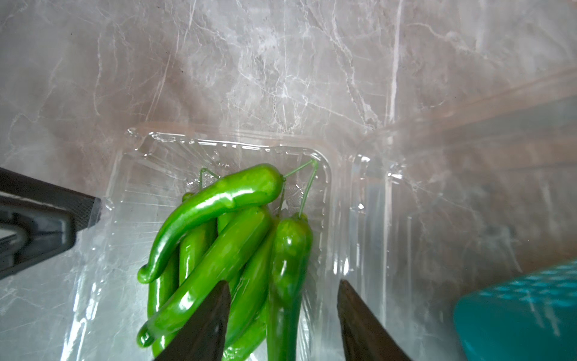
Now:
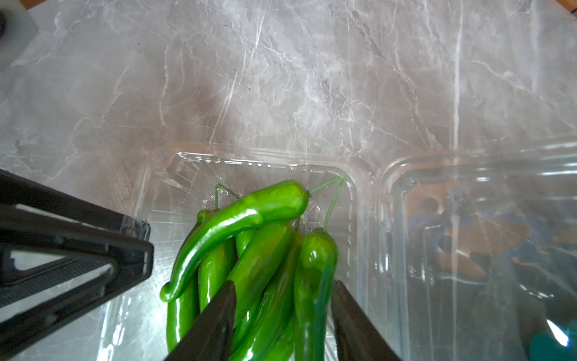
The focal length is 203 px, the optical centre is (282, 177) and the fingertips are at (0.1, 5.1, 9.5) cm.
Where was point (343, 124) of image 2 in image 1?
[276, 101]
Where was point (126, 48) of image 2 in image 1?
[59, 39]
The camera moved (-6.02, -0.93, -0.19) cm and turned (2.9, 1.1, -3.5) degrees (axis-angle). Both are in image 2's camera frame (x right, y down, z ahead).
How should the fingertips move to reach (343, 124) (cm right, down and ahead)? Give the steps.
In image 1: (276, 101)
Lens distortion: small
Corrected for the turn = (276, 101) rotated by (-2.9, -1.1, 3.5) degrees = (277, 112)
Shift in x = 277 - 343 = -66 px
Pixels from centre = 277 - 282 = -5 px
Depth = (focal length * move right - pixels from centre * move ahead) / shift = (203 * (-6.02) - (-5) * (-0.19)) / (-66) = (-1222.06 - 0.95) / (-66) = -1223.01 / (-66) = 18.5 cm
Right of the camera ≈ 5.5 cm
Down from the camera ≈ -4.4 cm
Offset = (right, down, depth) - fingertips = (5.5, -4.4, 18.5) - (0.1, 5.1, 9.5) = (5.4, -9.5, 9.0) cm
Between the fingers? no
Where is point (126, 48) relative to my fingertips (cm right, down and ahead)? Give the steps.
In image 1: (59, 39)
Lens distortion: small
Corrected for the turn = (59, 39) rotated by (-2.9, -1.1, 3.5) degrees = (67, 38)
Shift in x = 67 - 126 = -59 px
Pixels from centre = 67 - 282 = -215 px
Depth = (focal length * move right - pixels from centre * move ahead) / shift = (203 * (-6.02) - (-215) * (-0.19)) / (-59) = (-1222.06 - 40.85) / (-59) = -1262.91 / (-59) = 21.4 cm
Right of the camera ≈ -16.5 cm
Down from the camera ≈ -12.7 cm
Offset = (right, down, depth) - fingertips = (-16.5, -12.7, 21.4) - (0.1, 5.1, 9.5) = (-16.6, -17.8, 11.9) cm
Between the fingers? no
